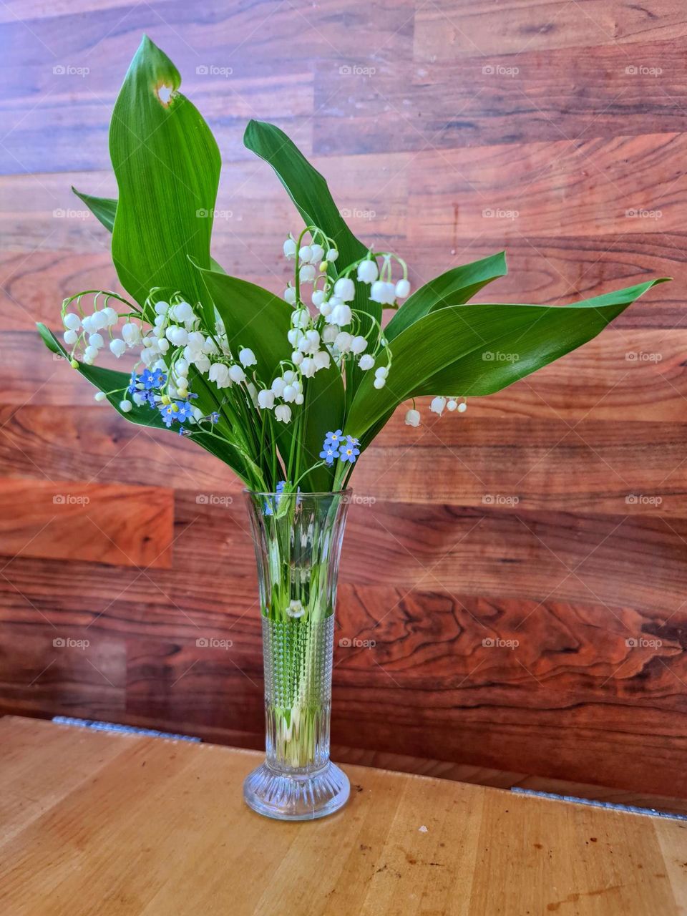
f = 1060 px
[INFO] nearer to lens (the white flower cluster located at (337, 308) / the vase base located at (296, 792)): The white flower cluster
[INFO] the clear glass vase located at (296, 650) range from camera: 454 mm
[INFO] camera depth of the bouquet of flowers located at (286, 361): 421 mm
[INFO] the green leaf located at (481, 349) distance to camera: 413 mm
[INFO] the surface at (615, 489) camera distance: 515 mm
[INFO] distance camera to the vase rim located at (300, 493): 436 mm
